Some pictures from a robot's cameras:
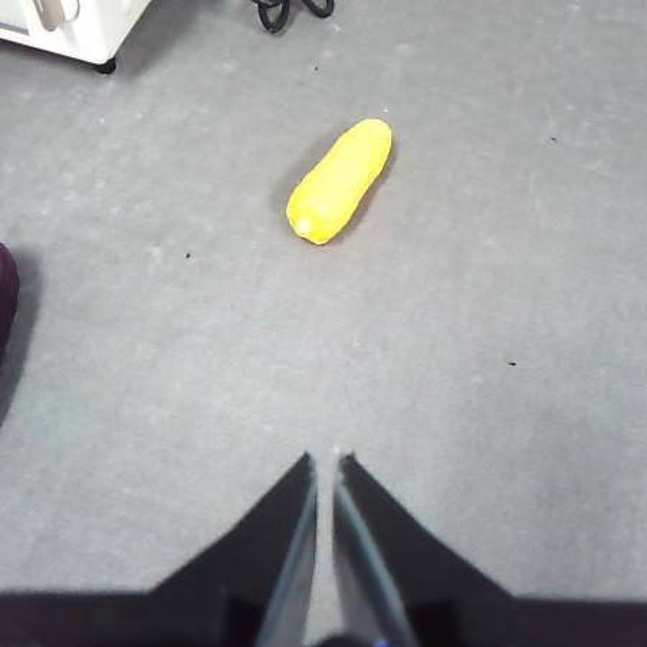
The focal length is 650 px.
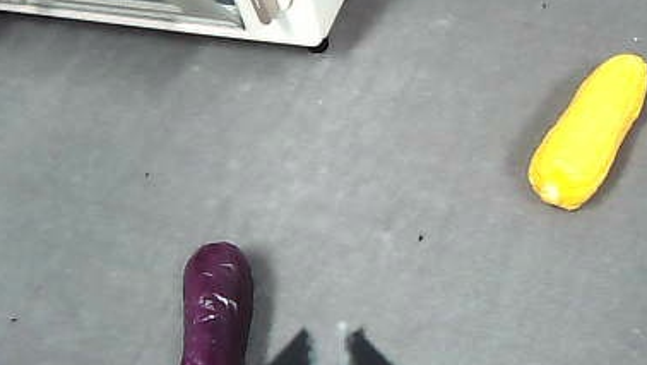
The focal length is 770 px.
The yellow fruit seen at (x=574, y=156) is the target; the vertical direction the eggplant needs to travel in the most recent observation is up.
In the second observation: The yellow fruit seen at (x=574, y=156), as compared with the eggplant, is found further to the right in the image.
